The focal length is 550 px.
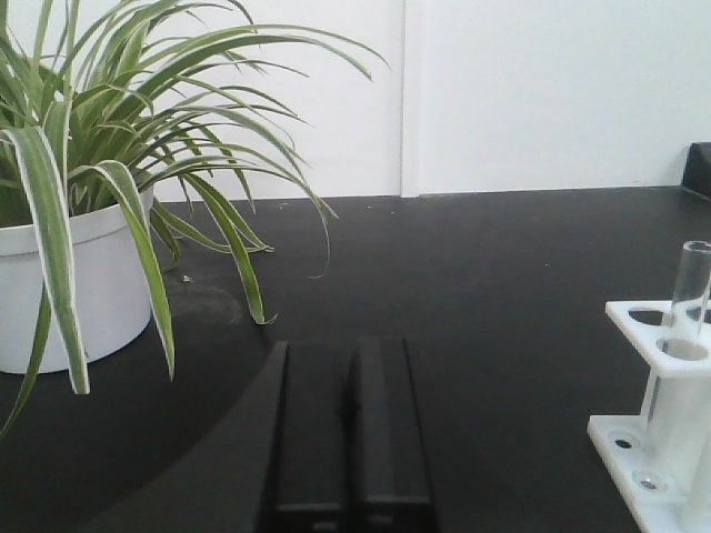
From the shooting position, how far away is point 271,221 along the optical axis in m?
0.753

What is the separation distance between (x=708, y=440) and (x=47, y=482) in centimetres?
37.6

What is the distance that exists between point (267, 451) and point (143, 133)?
0.395m

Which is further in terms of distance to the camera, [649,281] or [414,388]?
[649,281]

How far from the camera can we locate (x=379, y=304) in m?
0.532

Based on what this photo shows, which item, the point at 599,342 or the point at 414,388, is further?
the point at 599,342

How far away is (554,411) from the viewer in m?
0.385

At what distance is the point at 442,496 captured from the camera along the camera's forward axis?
2.72 inches

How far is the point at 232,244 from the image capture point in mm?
539

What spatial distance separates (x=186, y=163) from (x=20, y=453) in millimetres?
235

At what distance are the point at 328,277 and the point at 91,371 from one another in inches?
9.78

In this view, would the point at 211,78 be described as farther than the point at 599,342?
Yes

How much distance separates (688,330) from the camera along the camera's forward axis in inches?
11.50

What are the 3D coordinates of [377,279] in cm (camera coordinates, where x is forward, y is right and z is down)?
(58.5, 3.6, 4.0)

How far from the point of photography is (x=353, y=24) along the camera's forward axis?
30.04 inches

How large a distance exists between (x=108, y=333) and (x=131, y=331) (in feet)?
0.086

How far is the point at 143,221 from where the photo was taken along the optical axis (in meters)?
0.326

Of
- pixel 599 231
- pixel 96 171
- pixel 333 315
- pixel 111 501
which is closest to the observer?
pixel 111 501

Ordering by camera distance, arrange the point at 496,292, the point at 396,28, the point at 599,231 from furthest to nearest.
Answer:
the point at 396,28, the point at 599,231, the point at 496,292

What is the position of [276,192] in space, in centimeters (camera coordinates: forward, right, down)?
(84.7, -10.4, -7.7)

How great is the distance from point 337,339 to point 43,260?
0.262 metres

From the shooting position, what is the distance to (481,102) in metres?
0.813

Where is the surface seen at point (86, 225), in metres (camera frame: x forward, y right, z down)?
(0.393, -0.183, -0.012)
